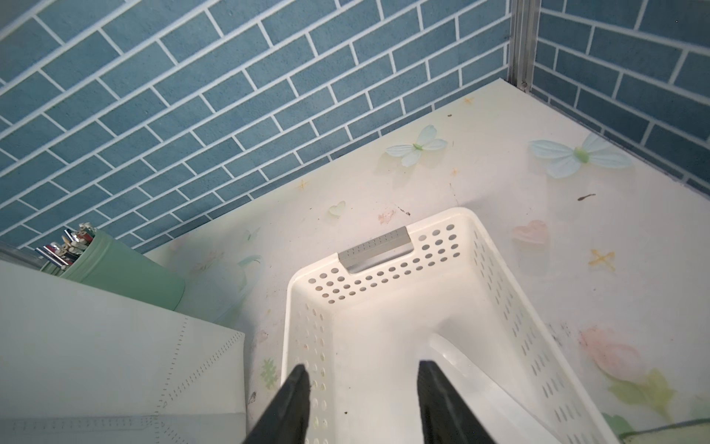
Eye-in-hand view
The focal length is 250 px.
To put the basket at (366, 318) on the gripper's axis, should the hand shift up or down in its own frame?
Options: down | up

down

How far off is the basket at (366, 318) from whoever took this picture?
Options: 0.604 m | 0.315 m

0.315 m

